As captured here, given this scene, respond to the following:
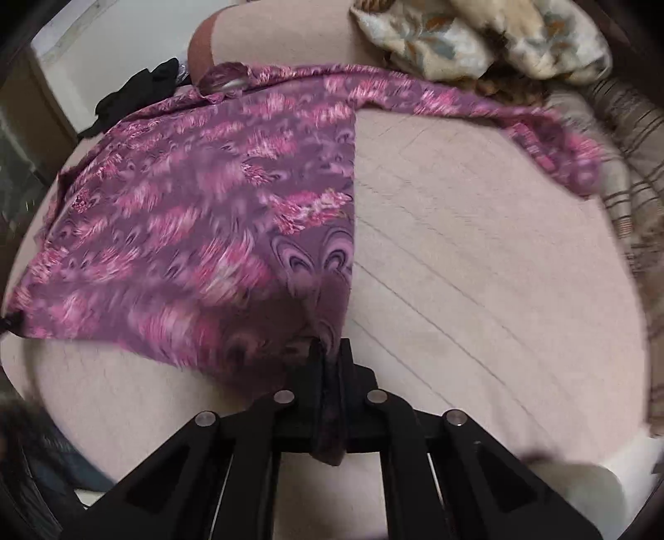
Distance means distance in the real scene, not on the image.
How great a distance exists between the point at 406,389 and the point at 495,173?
26.6 cm

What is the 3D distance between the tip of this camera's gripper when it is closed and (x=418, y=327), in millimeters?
74

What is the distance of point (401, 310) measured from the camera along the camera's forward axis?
0.582ft

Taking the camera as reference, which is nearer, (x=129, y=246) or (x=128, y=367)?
(x=128, y=367)

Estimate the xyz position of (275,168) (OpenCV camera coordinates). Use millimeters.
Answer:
(-54, -110, 234)

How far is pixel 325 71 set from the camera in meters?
0.31

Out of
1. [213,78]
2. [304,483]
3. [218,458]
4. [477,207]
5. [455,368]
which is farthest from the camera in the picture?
[213,78]

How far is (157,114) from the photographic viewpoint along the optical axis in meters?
0.34

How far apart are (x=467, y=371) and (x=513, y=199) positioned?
202mm

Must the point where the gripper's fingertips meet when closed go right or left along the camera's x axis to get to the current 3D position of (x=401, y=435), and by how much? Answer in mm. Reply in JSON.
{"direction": "right", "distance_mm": 20}

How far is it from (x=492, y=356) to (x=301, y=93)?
39.9cm

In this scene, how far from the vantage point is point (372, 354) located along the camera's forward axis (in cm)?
16.5

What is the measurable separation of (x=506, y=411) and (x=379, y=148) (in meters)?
0.29

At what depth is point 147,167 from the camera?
262 millimetres

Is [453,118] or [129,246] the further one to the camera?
[453,118]

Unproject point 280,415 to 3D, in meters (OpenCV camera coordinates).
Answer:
(-0.016, 0.045, 0.075)

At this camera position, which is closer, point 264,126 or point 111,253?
point 111,253

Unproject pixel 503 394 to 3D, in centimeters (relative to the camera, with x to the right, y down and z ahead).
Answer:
(12.8, 8.6, 14.2)

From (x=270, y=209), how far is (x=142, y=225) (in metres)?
0.14

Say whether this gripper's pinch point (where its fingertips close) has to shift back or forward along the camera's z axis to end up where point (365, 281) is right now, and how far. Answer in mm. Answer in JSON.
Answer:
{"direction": "forward", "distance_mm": 61}

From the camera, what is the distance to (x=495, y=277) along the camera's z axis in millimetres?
183

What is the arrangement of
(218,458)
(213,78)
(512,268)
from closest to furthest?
(218,458), (512,268), (213,78)

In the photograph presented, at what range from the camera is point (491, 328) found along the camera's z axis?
0.16 meters

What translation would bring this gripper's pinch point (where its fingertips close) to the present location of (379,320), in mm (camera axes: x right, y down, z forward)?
(34, -7, 46)

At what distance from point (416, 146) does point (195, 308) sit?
0.29m

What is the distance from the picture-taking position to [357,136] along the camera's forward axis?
0.905 ft

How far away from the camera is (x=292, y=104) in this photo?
294 millimetres
